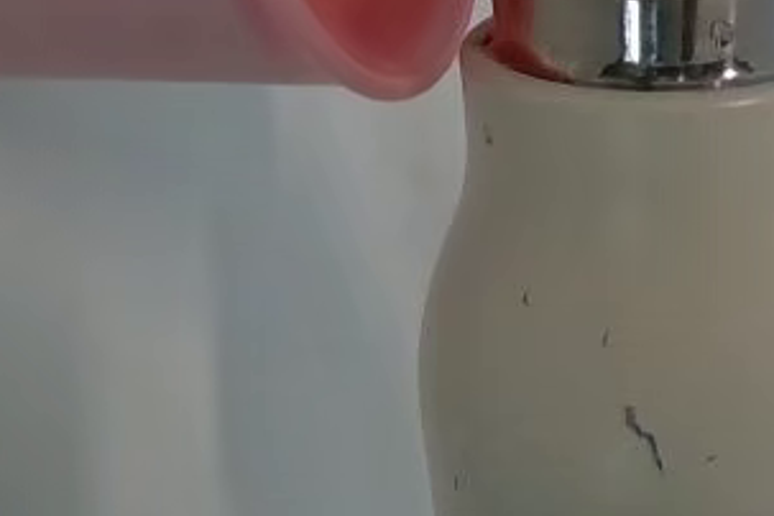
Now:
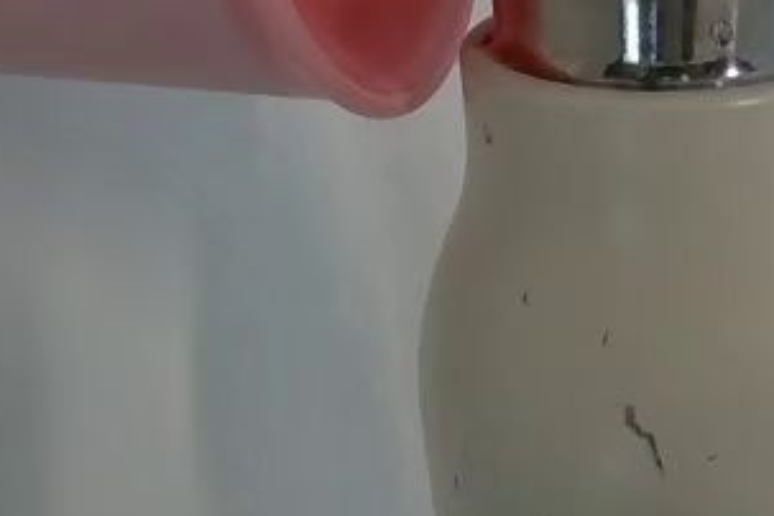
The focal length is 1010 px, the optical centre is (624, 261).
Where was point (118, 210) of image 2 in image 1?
[141, 218]
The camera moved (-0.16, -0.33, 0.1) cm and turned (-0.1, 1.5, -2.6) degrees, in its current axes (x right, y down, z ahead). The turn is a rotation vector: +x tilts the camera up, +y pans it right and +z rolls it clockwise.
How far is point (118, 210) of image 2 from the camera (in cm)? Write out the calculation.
In image 1: (141, 218)
Lens distortion: small
Corrected for the turn = (141, 218) rotated by (0.1, -1.5, 2.6) degrees = (111, 193)
Shift in y = 193 − 210 = -17 px
Pixels from centre = 193 − 261 = -68 px
Depth = (focal length × move down − pixels from centre × move ahead) / shift = (1010 × (-0.33) − (-68) × 0.1) / (-17) = (-333.3 − (-6.8)) / (-17) = -326.5 / (-17) = 19.2 cm
